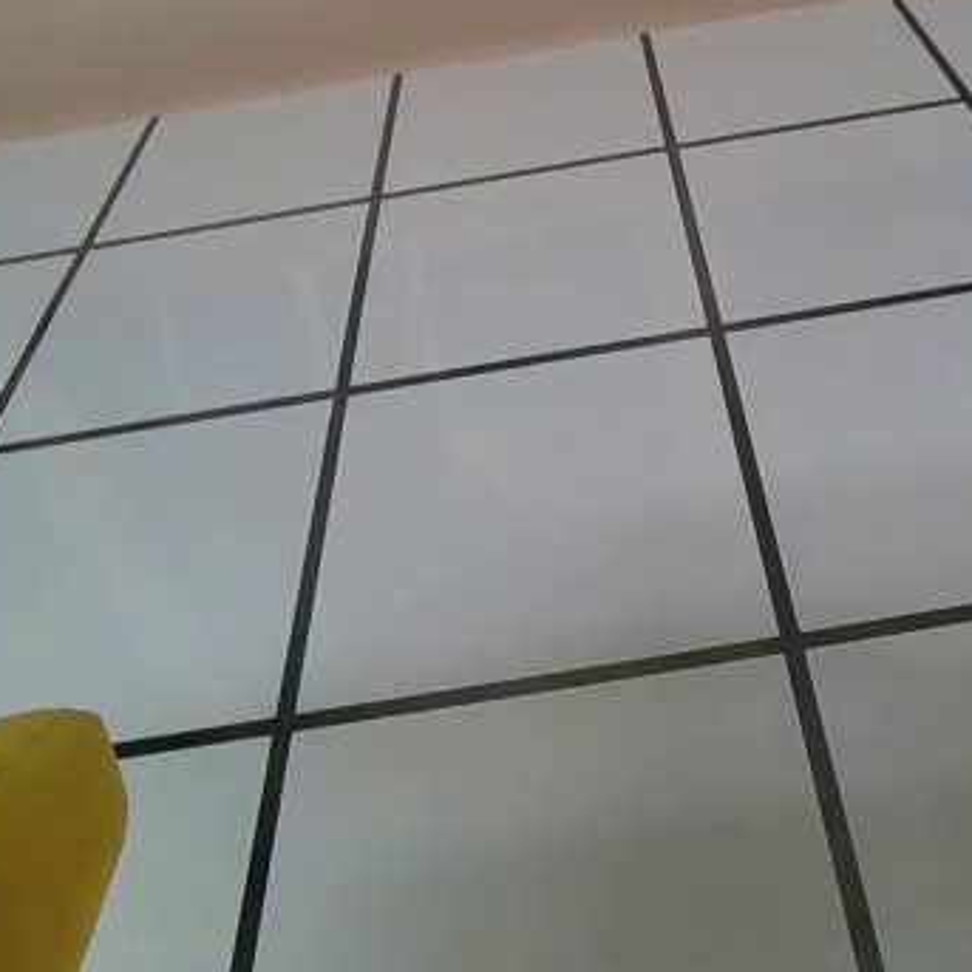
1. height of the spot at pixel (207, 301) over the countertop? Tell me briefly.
Relative to the countertop, the height of the spot at pixel (207, 301) is 0 millimetres.
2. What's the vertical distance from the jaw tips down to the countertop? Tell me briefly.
To bring its tips level with the countertop, the hand must descend 96 millimetres.
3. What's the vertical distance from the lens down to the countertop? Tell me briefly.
The lens's height over the countertop is 181 millimetres.
